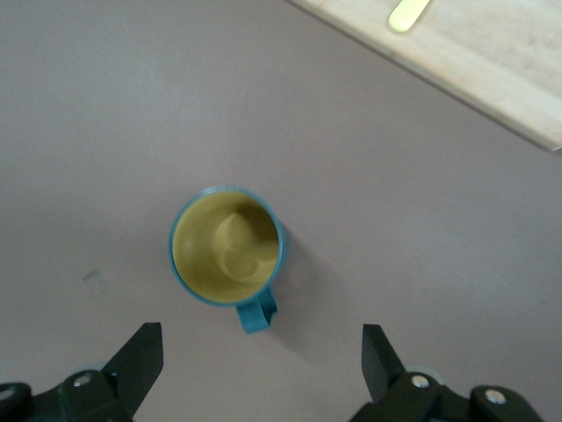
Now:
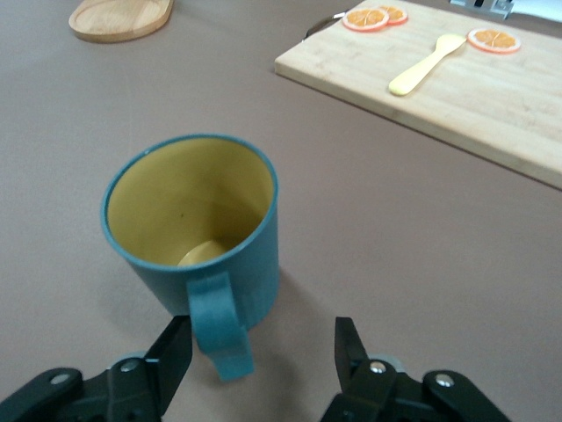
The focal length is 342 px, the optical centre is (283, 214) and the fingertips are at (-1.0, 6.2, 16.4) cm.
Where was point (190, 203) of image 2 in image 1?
[218, 209]
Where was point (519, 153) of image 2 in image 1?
[502, 108]
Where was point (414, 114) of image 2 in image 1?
[412, 59]
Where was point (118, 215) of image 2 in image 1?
[178, 256]
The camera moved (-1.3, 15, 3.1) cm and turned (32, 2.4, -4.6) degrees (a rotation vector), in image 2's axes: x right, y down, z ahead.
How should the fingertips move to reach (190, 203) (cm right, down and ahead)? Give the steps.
In image 1: (218, 209)
Lens distortion: small
Without the rotation = (218, 209) rotated by (-32, -2.4, 4.6) degrees = (183, 414)
Disparity in y = 414 - 203 = 211 px
Pixels from centre = 414 - 214 = 200 px
Depth = (focal length · move down - pixels from centre · move ahead) / disparity = (342 · 15 - 200 · 3.1) / 211 = (5130 - 620) / 211 = 4510 / 211 = 21.4 cm
Right of the camera = (x - centre x) · depth / focal length = (190 - 283) · 21.4 / 342 = -5.8 cm
Down from the camera = (y - centre y) · depth / focal length = (203 - 214) · 21.4 / 342 = -0.7 cm
From the fingertips = (right, down, depth) - fingertips = (-5.8, -0.7, 21.4) - (-1.0, 6.2, 16.4) = (-4.8, -6.9, 5.0) cm
Between the fingers? no
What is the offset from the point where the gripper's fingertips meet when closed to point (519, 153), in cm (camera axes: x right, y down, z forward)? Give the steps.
In image 1: (502, 108)
Lens distortion: small
Without the rotation = (502, 108) rotated by (-32, -2.4, 4.6) degrees = (482, 322)
Disparity in y = 322 - 153 = 169 px
Pixels from centre = 322 - 214 = 108 px
Depth = (focal length · move down - pixels from centre · move ahead) / disparity = (342 · 15 - 108 · 3.1) / 169 = (5130 - 334.8) / 169 = 4795.2 / 169 = 28.4 cm
Right of the camera ≈ 19.8 cm
Down from the camera ≈ -5.2 cm
From the fingertips = (right, down, depth) - fingertips = (19.8, -5.2, 28.4) - (-1.0, 6.2, 16.4) = (20.8, -11.4, 12.0) cm
Between the fingers? no
